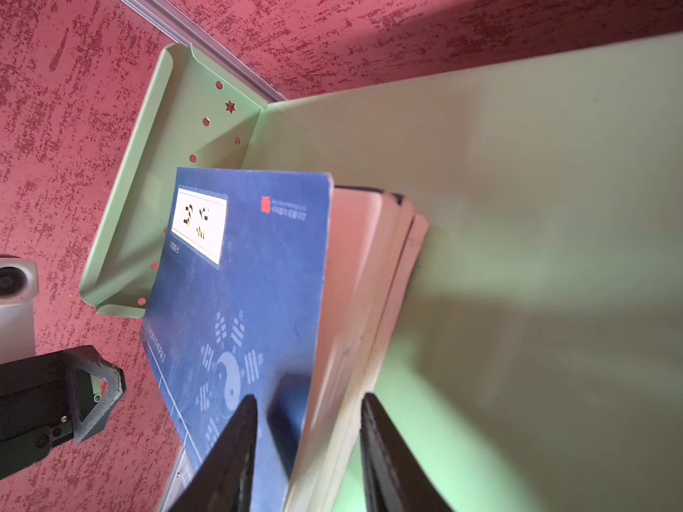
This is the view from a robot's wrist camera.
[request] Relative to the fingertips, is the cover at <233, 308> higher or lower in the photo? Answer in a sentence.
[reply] The cover at <233, 308> is higher in the photo.
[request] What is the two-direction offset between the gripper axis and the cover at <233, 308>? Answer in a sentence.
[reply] Move the gripper 2.8 centimeters left and 1.2 centimeters up.
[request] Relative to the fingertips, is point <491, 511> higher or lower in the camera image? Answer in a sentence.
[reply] In the camera image, point <491, 511> appears lower than the fingertips.
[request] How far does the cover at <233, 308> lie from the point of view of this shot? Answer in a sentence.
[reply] It's 12.1 centimeters away.
